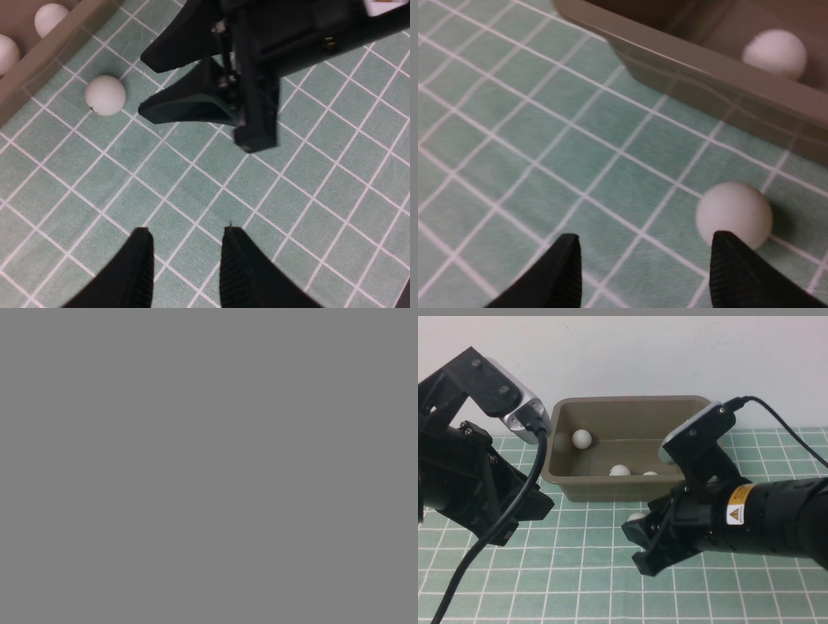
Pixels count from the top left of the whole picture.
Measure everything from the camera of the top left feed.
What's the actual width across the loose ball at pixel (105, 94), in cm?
3.9

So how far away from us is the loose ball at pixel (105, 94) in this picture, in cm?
36.8

